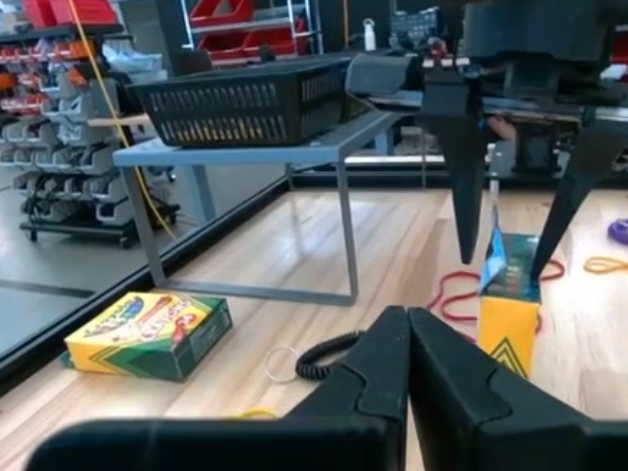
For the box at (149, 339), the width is 102 millimetres.
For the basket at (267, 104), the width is 58 millimetres.
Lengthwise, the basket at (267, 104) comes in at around 161 millimetres.
